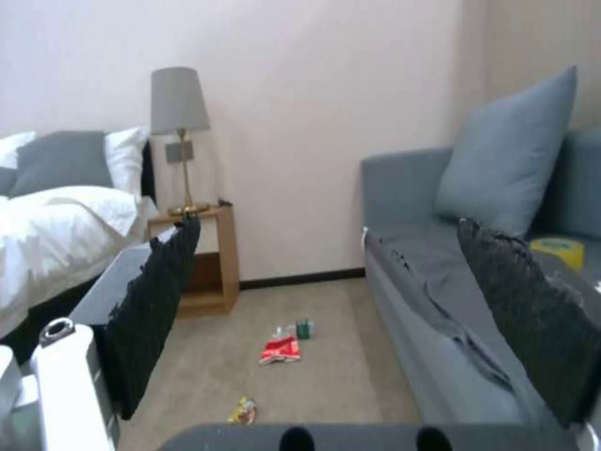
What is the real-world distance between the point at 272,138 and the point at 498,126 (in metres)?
1.198

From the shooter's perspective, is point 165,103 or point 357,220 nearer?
point 165,103

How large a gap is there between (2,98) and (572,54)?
3.078 m

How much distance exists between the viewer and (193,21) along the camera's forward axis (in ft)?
6.009

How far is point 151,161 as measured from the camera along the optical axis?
1.931 metres

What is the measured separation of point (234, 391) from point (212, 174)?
3.753 ft

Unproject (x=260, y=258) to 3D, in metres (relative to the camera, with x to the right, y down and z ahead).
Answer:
(-0.267, 0.157, 1.989)

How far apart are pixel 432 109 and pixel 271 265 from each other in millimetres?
1240

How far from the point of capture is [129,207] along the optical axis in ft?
4.547

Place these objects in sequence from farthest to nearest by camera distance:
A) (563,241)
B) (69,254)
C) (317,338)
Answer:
(317,338) > (69,254) > (563,241)

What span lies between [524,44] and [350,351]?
1400 millimetres

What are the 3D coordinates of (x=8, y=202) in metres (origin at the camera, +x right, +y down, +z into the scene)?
(-1.166, -0.073, 1.208)

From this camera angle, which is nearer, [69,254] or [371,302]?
[69,254]

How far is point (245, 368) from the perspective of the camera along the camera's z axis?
122.2cm

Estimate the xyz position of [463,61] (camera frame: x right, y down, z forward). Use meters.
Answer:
(0.967, -0.735, 1.800)

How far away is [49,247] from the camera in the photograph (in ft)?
3.427

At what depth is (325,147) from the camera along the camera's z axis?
189.9cm

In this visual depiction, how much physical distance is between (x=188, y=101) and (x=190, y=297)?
83.0 centimetres

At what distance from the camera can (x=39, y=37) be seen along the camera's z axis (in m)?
1.868

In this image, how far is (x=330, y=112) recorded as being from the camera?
1873mm

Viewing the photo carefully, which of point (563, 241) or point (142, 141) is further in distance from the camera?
point (142, 141)

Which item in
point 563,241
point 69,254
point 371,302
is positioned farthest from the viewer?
point 371,302

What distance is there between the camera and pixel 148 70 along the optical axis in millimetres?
1886
